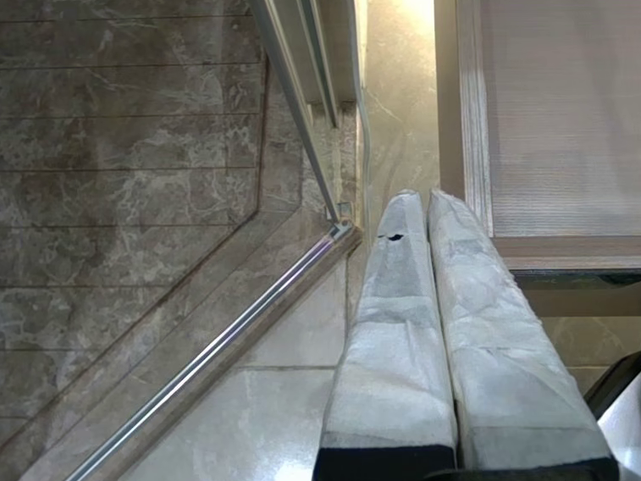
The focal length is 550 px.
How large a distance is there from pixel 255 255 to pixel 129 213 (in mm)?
130

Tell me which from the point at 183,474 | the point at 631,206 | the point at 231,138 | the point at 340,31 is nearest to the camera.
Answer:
the point at 631,206

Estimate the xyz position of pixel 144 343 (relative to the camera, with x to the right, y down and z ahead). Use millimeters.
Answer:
(-160, 93, 534)

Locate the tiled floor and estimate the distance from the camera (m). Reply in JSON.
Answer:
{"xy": [240, 432], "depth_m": 0.524}

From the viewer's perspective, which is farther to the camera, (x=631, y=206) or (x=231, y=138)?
(x=231, y=138)

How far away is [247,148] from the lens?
0.58m

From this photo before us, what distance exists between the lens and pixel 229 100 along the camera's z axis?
1.944ft

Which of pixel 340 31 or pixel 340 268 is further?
pixel 340 268

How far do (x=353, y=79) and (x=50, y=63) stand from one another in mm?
328

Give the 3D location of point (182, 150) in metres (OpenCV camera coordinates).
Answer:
(-0.138, -0.091, 0.582)

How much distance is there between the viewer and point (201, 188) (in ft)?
1.87

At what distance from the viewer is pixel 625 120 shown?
370mm

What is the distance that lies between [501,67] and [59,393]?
0.47 m

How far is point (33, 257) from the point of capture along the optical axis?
561mm

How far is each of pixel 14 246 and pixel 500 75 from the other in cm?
46.7

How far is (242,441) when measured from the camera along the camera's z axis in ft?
1.71

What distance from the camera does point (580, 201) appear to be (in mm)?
362

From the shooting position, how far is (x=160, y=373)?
52.4 centimetres
